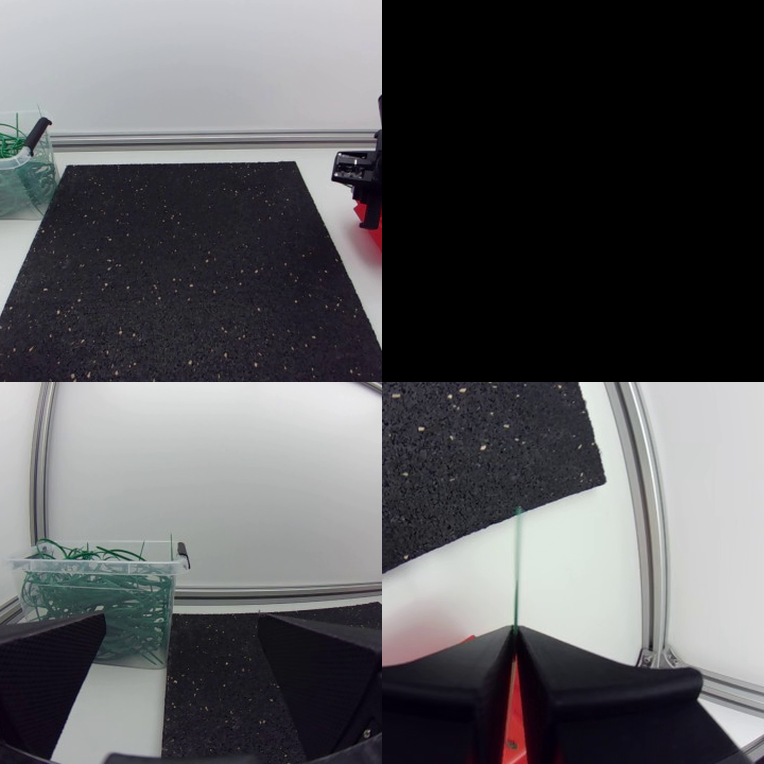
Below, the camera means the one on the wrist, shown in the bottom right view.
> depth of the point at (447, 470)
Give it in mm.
Roughly 149 mm.
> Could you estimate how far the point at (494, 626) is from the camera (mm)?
213 mm.
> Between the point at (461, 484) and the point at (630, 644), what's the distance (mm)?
That's roughly 374 mm.
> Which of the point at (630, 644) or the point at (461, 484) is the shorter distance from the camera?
The point at (461, 484).
